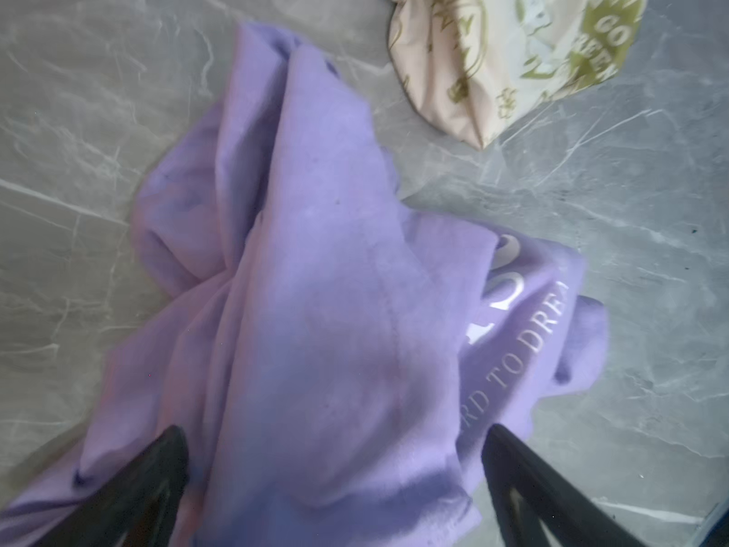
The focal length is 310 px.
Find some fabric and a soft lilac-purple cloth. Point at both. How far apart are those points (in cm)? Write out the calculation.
Fabric: pixel (486, 58), depth ≈ 16.5 cm
Soft lilac-purple cloth: pixel (331, 361), depth ≈ 10.6 cm
Difference in the image plane ≈ 15.9 cm
Depth difference = 16.5 - 10.6 = 5.9 cm
Straight-line distance = √(difference in the image plane² + depth difference²) = √(15.9² + 5.9²) = 17.0 cm
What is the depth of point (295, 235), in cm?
10.5
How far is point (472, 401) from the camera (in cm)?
13.5
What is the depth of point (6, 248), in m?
0.155
